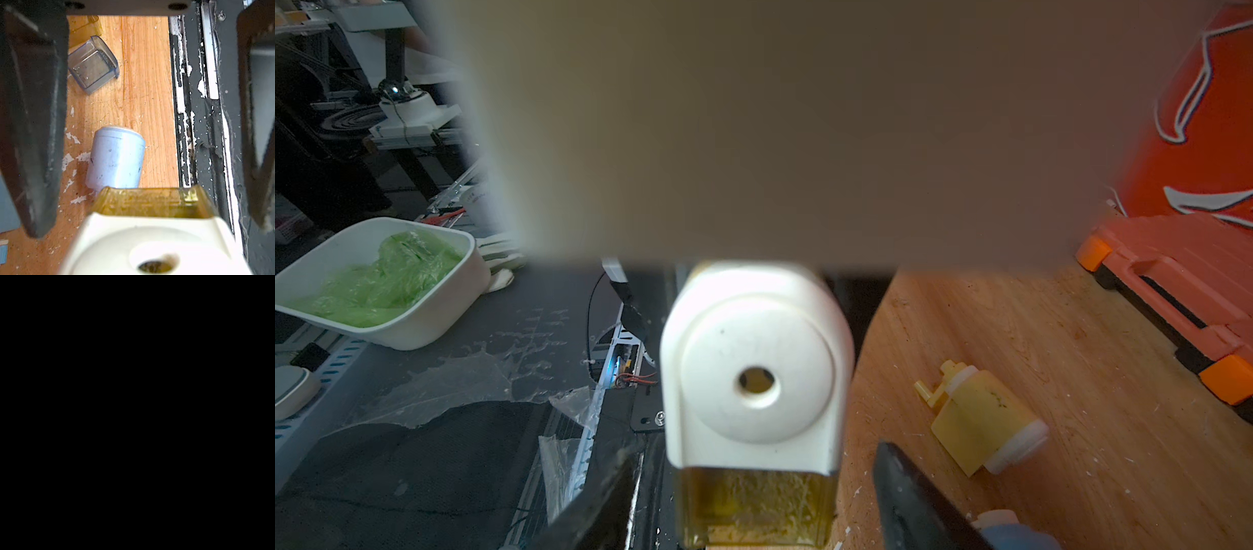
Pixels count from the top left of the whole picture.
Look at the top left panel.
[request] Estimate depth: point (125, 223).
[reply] It's roughly 7.6 centimetres from the lens.
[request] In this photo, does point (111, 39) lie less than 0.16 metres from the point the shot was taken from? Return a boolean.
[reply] False
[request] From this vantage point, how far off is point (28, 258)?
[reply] The camera is 33.4 centimetres from point (28, 258).
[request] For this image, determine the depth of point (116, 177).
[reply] I'd say 27.0 centimetres.
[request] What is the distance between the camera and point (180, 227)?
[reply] I'd say 7.4 centimetres.
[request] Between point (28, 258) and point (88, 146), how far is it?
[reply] I get 14.3 centimetres.
